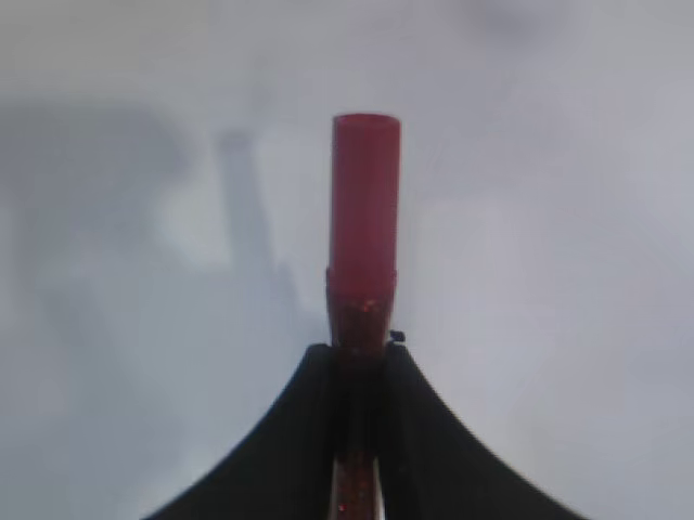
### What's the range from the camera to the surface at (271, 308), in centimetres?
20.1 cm

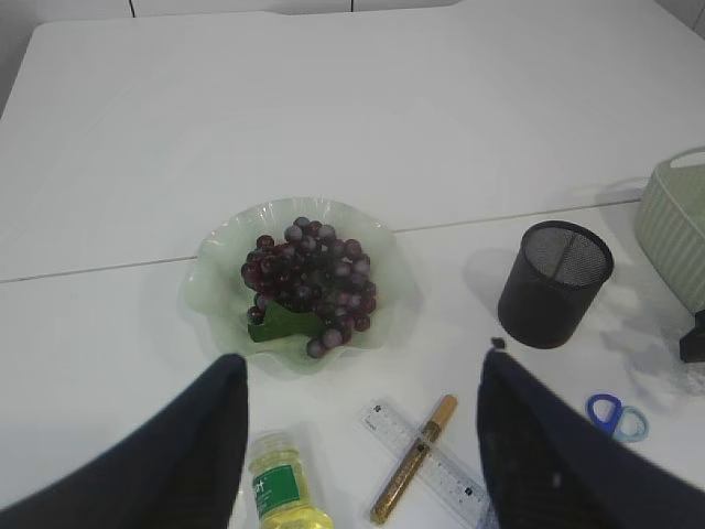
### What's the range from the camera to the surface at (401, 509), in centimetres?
44.3 cm

